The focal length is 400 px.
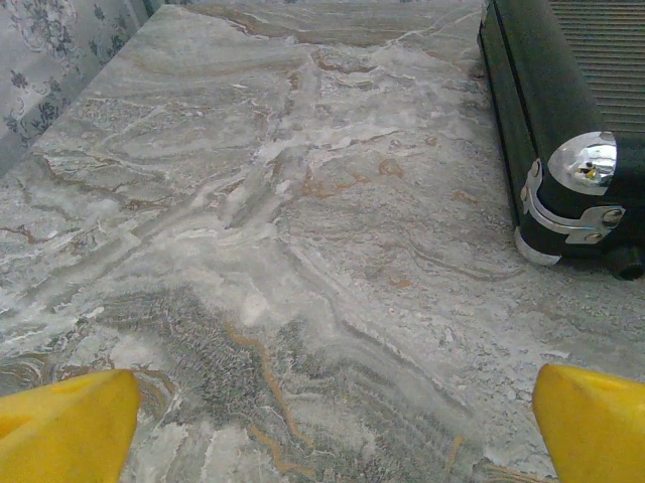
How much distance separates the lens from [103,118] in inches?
10.89

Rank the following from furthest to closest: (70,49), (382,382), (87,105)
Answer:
1. (70,49)
2. (87,105)
3. (382,382)

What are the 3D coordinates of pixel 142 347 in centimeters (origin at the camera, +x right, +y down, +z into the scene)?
(-7.9, 4.5, 16.7)

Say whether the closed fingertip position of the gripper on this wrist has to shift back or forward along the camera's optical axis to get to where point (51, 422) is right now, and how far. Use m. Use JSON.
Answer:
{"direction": "back", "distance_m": 0.026}

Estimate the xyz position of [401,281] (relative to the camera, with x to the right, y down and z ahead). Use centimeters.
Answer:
(3.3, 1.8, 17.8)

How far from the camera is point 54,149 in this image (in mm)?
258

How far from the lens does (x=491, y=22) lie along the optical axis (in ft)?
0.769

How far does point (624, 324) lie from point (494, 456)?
7.9 centimetres

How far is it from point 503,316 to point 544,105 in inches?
3.43

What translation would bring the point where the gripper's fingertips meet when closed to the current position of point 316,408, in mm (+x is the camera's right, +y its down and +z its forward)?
(-5, 27, 54)

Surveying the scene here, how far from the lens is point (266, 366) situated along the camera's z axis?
0.158m

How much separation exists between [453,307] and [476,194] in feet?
0.229

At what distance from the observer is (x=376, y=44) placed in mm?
312

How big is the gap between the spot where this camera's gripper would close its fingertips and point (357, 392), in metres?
0.061

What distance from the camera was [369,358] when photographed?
0.157 meters

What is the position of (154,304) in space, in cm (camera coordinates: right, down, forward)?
(-7.9, 2.8, 18.0)

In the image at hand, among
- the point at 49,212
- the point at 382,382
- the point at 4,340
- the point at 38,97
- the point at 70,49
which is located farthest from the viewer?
the point at 70,49

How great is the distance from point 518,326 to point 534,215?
4.6 cm

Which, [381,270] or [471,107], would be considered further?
[471,107]

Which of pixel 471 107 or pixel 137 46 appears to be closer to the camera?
pixel 471 107

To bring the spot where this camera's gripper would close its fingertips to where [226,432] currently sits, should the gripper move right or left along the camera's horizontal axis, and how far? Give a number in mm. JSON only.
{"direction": "left", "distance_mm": 38}

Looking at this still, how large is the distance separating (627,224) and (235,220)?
170mm

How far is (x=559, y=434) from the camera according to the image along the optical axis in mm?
84

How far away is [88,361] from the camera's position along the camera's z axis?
0.164 m

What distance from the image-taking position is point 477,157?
0.737 feet

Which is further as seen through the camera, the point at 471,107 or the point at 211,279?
the point at 471,107

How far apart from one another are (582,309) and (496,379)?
5.1cm
